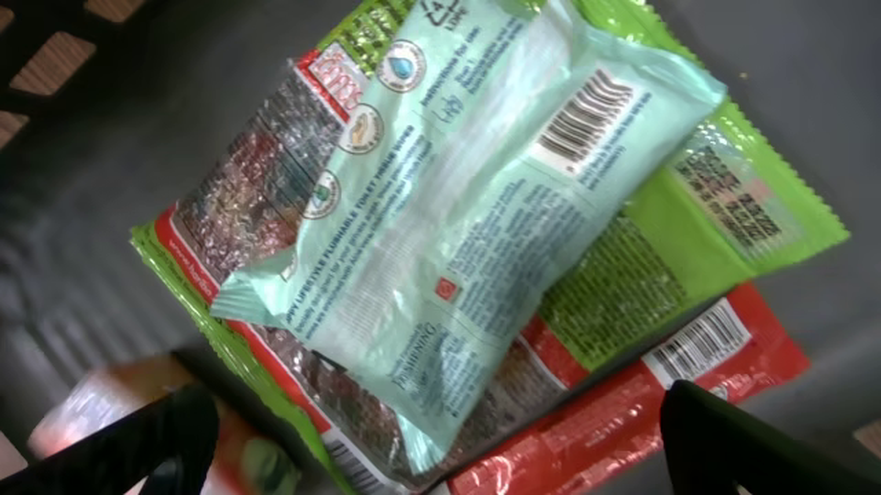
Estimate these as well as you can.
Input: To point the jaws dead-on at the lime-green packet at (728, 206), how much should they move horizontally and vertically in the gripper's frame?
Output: In the gripper's own frame, pointing the fingers straight at the lime-green packet at (728, 206) calls for a shift of 0.078 m right and 0.030 m up.
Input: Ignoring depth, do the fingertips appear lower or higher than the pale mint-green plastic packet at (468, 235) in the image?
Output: In the image, the fingertips appear lower than the pale mint-green plastic packet at (468, 235).
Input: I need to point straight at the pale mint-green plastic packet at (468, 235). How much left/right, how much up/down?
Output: Move the gripper 0.008 m right and 0.026 m up.
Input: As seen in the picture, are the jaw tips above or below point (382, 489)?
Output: The jaw tips appear above point (382, 489) in the picture.
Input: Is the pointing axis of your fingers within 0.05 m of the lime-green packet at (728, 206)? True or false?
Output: False.
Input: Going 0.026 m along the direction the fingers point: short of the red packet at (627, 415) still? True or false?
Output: True.
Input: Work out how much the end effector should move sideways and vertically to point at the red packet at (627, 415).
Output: The offset is 0.063 m right and 0.043 m down.
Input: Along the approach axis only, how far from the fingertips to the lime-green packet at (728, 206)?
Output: Roughly 0.042 m.
